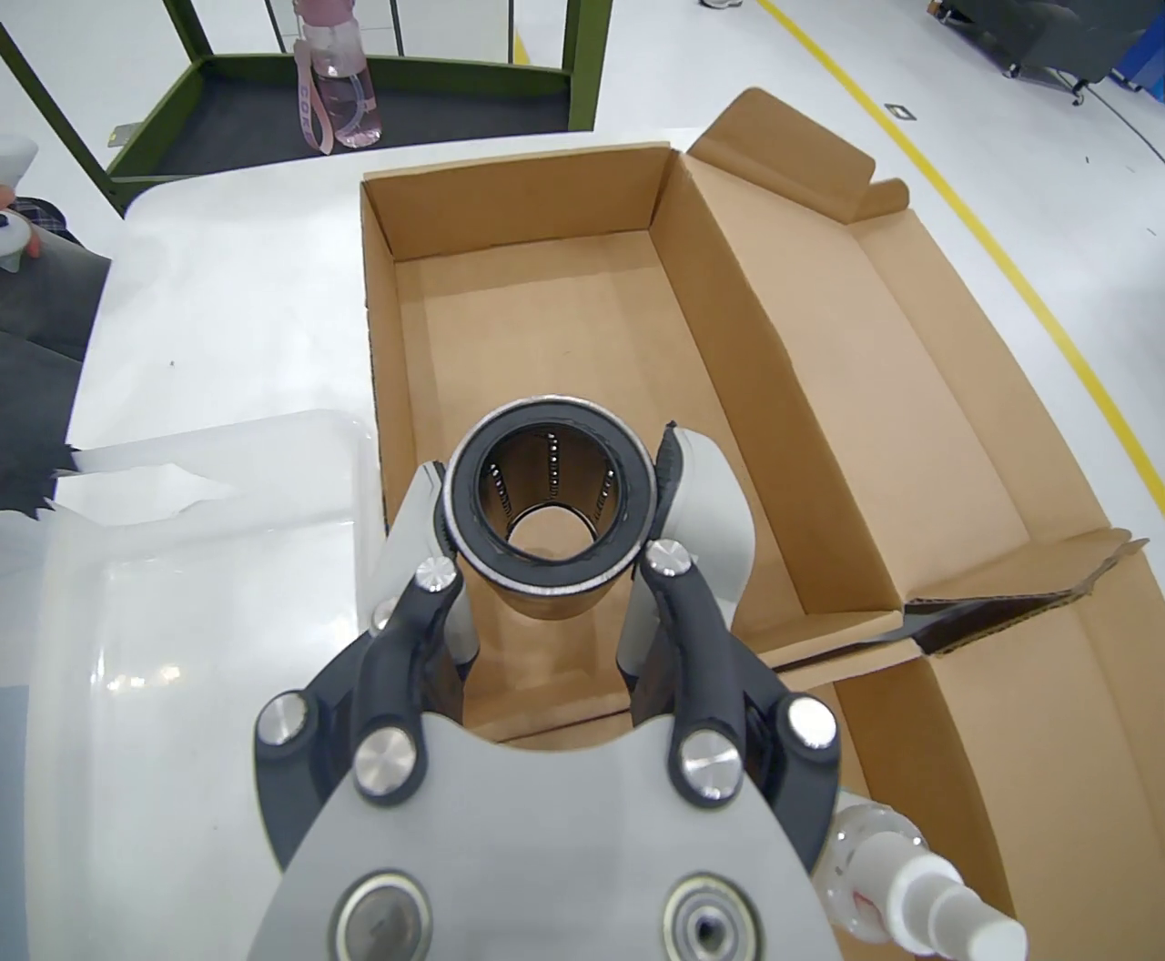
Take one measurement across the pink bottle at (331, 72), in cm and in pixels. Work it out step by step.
True size ≈ 9.6 cm
Edge pixels: (300, 78), (367, 67)
Size in pixels = sqrt((367 - 300)^2 + (78 - 67)^2) = 68 px
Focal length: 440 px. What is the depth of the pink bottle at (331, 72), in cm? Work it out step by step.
Depth = focal length * true size / size in pixels = 440 * 9.6 / 68 = 62.1 cm
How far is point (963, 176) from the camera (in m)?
1.511
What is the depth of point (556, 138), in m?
0.392
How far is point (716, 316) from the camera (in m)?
0.281
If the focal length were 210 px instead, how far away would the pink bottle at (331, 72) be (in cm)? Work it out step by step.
Depth = focal length * true size / size in pixels = 210 * 9.6 / 68 = 29.6 cm
